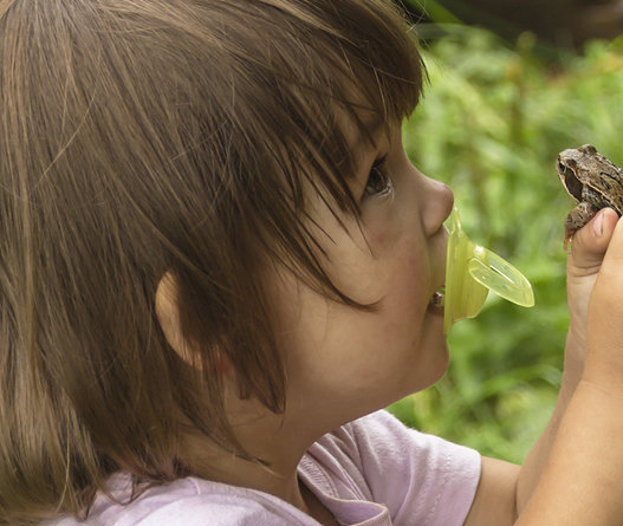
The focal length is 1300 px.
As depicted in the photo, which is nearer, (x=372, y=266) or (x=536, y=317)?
(x=372, y=266)

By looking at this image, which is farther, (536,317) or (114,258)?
(536,317)

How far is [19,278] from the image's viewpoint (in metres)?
1.30

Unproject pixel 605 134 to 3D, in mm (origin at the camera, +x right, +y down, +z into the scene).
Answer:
(832, -364, 3651)

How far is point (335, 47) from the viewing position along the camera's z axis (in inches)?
51.5

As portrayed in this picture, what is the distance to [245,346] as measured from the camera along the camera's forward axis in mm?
1298

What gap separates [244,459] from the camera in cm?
139

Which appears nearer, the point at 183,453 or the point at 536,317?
the point at 183,453

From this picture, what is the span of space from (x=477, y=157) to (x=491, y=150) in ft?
0.77

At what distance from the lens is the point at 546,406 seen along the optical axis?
291cm

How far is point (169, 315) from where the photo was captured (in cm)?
127

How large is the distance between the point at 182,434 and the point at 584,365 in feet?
1.39

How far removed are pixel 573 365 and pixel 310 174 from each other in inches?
16.9

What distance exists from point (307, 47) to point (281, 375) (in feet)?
1.09

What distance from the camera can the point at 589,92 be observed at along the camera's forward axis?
3900 millimetres

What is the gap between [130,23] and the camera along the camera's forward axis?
1.28m

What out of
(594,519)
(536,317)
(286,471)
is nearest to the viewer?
(594,519)

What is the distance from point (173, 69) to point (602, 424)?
1.78ft

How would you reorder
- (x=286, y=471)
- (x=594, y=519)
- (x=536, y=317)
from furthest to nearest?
(x=536, y=317) → (x=286, y=471) → (x=594, y=519)

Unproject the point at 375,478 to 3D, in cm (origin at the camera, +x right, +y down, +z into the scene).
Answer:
(8, 28, 169)

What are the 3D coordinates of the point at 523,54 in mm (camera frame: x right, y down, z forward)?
(672, -660, 4113)

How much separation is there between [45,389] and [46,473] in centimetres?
9

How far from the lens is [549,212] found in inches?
135
